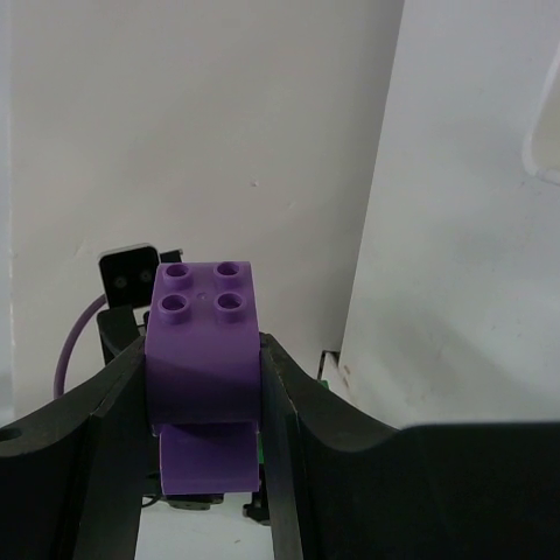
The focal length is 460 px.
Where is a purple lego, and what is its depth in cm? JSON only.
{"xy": [202, 347], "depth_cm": 12.2}
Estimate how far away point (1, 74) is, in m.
0.700
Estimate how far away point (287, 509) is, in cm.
7.5
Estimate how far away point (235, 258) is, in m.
0.763
